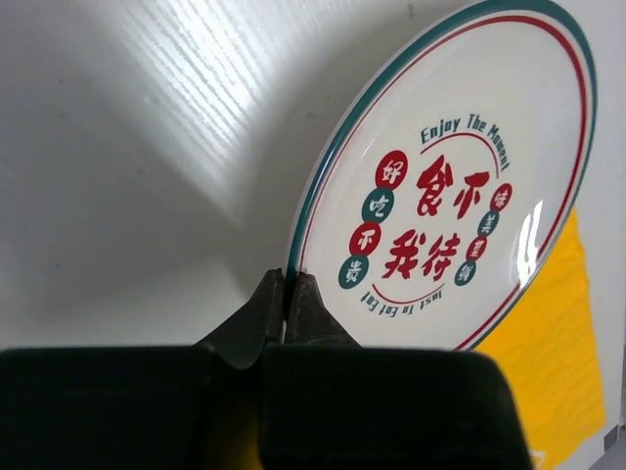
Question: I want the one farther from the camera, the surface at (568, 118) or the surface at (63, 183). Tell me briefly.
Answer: I'd go with the surface at (568, 118).

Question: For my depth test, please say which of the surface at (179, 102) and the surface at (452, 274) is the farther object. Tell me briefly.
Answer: I'd go with the surface at (452, 274).

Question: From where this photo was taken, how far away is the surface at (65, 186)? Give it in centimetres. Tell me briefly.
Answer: About 12.8 centimetres from the camera.

